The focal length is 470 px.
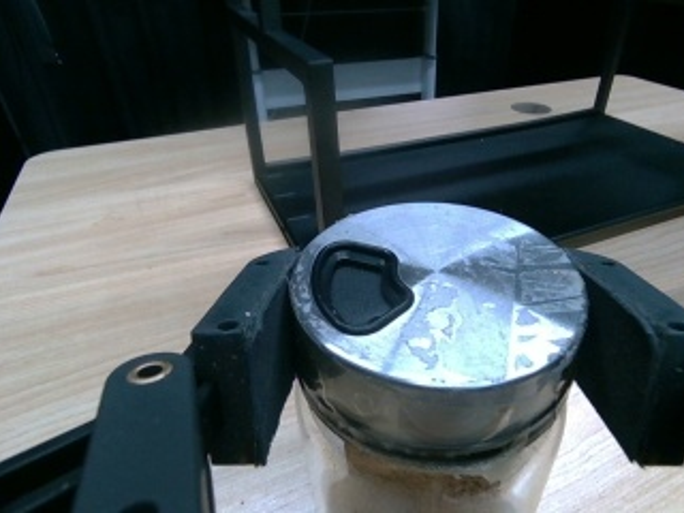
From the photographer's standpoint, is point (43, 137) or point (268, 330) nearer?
point (268, 330)

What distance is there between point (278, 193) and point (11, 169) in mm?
1209

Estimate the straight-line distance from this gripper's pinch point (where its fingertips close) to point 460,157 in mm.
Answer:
310

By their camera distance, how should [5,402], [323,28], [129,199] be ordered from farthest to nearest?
[323,28] > [129,199] > [5,402]

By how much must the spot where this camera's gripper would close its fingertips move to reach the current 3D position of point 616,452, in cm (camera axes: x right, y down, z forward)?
(8.3, 6.5, 5.1)

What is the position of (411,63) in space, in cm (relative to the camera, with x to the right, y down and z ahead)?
(31.9, -88.0, 209.0)

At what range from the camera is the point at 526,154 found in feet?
1.296

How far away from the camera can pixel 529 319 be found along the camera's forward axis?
0.234 feet

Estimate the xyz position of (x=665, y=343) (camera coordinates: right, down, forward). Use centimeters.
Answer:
(4.7, 1.3, 6.3)

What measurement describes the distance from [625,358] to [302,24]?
2.180 meters

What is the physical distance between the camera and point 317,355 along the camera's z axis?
2.86 inches

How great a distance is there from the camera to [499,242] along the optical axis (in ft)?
0.286

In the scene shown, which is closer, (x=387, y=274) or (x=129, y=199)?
(x=387, y=274)

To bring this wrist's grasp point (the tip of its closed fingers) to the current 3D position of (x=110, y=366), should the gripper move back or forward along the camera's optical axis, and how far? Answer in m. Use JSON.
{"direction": "forward", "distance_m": 0.107}

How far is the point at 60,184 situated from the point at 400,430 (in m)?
0.421

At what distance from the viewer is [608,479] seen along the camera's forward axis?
0.155 meters

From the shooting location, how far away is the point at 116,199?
1.222 feet

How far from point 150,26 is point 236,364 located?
2200mm

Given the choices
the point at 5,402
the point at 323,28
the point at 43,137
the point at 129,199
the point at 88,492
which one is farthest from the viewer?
the point at 323,28

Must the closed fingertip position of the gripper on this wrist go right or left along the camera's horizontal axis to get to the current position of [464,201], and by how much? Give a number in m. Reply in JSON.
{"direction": "right", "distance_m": 0.069}

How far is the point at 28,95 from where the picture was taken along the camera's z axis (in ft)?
4.182

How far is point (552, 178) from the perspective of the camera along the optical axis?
0.351 m

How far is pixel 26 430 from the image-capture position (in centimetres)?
19.2

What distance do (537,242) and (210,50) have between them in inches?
86.99

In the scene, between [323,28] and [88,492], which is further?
[323,28]

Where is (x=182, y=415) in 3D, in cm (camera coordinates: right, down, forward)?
(-2.0, 2.0, 6.0)

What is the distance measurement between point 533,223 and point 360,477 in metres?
0.259
